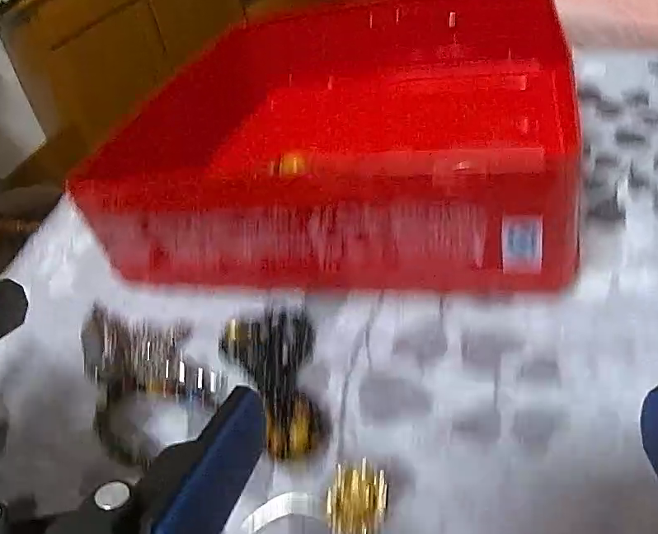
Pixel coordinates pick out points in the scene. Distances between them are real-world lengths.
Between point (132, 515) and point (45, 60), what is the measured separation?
5.442 ft

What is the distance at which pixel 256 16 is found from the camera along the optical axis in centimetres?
179.8

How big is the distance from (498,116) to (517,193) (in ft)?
0.53

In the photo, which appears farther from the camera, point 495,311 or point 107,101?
point 107,101

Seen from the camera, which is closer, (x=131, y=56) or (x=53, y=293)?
(x=53, y=293)

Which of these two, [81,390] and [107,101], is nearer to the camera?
[81,390]

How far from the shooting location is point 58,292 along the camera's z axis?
0.985 ft

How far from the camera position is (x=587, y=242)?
0.670 ft

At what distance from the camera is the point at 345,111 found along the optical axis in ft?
1.16

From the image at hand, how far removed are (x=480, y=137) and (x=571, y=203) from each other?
0.455 ft

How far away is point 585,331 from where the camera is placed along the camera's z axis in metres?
0.17

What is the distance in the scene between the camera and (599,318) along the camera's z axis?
17.6 centimetres

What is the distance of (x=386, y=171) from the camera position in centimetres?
17.0

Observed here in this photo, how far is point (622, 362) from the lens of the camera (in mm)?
160

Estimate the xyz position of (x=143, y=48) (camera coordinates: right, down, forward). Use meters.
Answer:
(-0.653, -0.702, 1.504)

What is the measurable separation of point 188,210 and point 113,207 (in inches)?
1.87

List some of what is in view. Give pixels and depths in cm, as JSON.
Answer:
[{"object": "red tray", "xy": [354, 238], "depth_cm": 19.7}]

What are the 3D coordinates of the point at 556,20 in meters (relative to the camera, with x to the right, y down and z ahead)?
(0.121, -0.141, 0.240)
